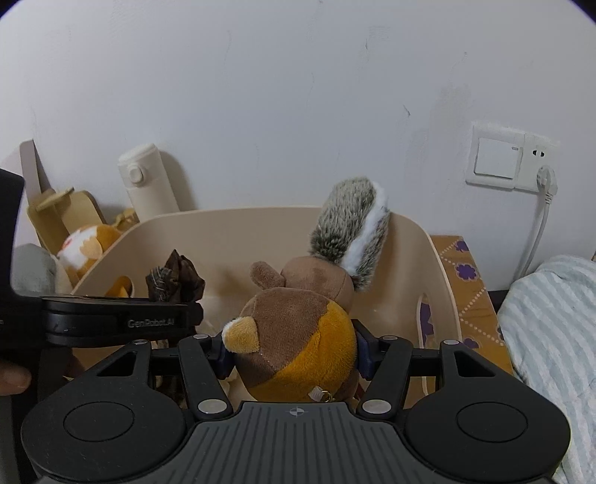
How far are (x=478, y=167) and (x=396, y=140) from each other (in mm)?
123

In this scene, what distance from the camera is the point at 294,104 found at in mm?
301

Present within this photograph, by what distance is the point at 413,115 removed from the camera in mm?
284

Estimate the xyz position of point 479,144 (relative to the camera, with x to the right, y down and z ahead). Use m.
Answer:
(0.238, -0.152, 0.281)

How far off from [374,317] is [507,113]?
320 mm

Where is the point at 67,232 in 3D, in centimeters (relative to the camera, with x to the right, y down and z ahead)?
(-49.9, -6.3, 45.2)

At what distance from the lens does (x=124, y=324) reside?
104mm

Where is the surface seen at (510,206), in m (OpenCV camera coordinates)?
(0.328, -0.085, 0.326)

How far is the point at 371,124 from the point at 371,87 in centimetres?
4.8

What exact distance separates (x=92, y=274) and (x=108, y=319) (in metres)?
0.172

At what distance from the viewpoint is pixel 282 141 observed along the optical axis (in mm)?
334

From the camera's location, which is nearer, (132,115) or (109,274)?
(109,274)

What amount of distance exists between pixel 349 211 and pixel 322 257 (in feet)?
0.108

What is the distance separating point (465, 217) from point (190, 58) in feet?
1.448

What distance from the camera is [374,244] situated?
0.163 metres

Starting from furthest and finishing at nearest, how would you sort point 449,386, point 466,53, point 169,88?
1. point 169,88
2. point 466,53
3. point 449,386

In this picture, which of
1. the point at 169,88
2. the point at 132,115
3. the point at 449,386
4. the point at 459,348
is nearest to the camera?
the point at 449,386

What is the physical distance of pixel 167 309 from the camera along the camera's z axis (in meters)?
0.135

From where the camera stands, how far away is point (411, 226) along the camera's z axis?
0.208m

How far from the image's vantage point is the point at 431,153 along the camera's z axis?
31.0cm

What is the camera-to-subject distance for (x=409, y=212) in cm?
37.1

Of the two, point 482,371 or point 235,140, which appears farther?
point 235,140

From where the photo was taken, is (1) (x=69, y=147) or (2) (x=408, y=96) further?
(1) (x=69, y=147)
